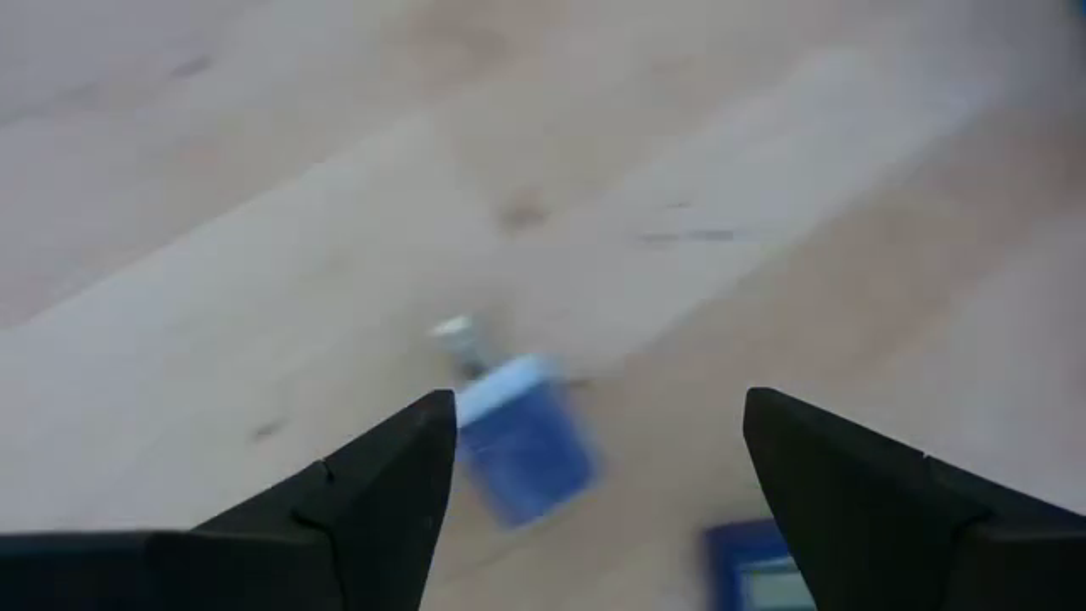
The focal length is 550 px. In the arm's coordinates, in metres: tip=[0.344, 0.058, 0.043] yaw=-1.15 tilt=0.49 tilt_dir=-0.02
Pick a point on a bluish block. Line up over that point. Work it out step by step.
Bluish block: pixel (521, 445)
Spot straight below the gripper: (545, 393)
Error right in the picture ≈ -0.010 m
Error up in the picture ≈ -0.012 m
Picture right, in the arm's axes = (cos(yaw), sin(yaw)) = (cos(-1.15), sin(-1.15)) = (0.408, -0.913)
Picture up, in the arm's axes = (-sin(yaw), cos(yaw)) = (0.913, 0.408)
Move = error right * picture right + error up * picture up = -0.010 * (0.408, -0.913) + (-0.012) * (0.913, 0.408) = (-0.015, 0.004) m
Target = tip + move = (0.344, 0.058) + (-0.015, 0.004) = (0.329, 0.062) m
Distance to move = sqrt((-0.015)^2 + 0.004^2) = 0.016 m
Lined up already (within 0.02 m)? 0.016 < 0.02, so yes
